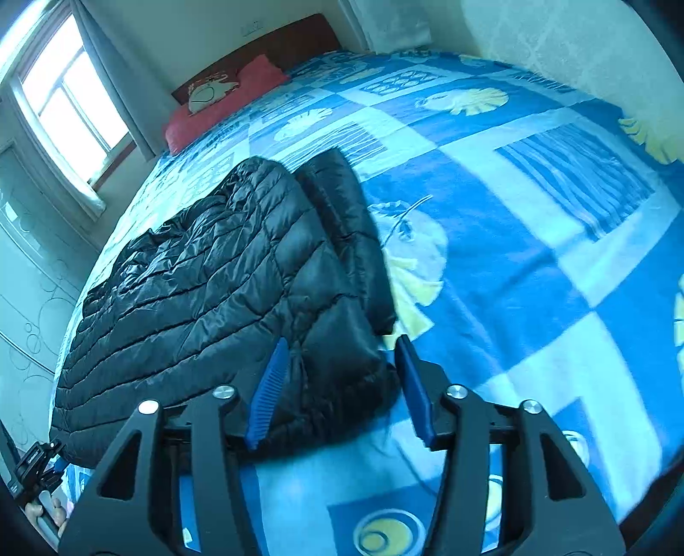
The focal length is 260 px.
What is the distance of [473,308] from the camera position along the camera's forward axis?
14.3cm

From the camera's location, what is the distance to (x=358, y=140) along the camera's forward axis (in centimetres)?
32.0

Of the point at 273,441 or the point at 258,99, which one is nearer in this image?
the point at 273,441

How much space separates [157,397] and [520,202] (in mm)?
319

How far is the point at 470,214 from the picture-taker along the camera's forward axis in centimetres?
18.4

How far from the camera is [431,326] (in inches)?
5.87

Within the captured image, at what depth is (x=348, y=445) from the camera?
0.384ft

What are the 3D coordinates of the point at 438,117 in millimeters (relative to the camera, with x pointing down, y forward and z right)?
(-211, 286, 128)

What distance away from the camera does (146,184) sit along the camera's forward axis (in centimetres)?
102.5

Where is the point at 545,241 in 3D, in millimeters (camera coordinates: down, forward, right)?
(-24, 141, 141)

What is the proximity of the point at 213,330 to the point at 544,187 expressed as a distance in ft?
0.94

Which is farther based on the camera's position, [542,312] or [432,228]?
[432,228]

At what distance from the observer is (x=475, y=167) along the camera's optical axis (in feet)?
0.69

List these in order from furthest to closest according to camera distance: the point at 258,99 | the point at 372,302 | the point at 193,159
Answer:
the point at 258,99
the point at 193,159
the point at 372,302

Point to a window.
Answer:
[72, 90]

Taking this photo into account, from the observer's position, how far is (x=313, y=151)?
13.76 inches

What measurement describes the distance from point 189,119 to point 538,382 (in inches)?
66.56

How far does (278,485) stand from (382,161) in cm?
30.3
